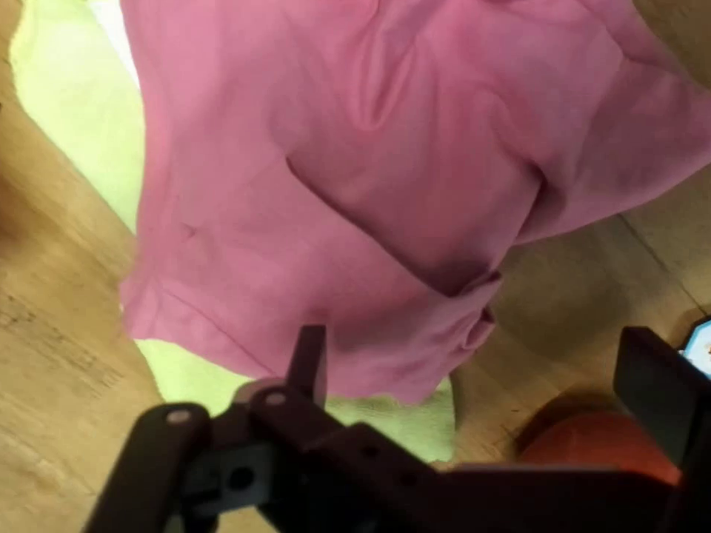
<question>Estimate the distance from the camera to point <187, 345>. Use millimetres. Return JSON.</question>
<answer>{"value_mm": 223}</answer>
<question>what's the real distance point <156, 443> to point <187, 345>
Use millimetres. Return JSON.</question>
<answer>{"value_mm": 127}</answer>
<question>Please tell me the depth of point <334, 106> as seen from the camera. Use millimetres. Return JSON.</question>
<answer>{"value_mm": 193}</answer>
<question>From the viewpoint of this shot, is point <618, 72> under 90 millimetres away? Return JSON.</question>
<answer>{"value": false}</answer>
<question>which is deeper point <278, 204> or point <638, 334>
Return JSON.</question>
<answer>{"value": "point <278, 204>"}</answer>
<question>Point <43, 209> further away than point <156, 443>? Return JSON.</question>
<answer>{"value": true}</answer>
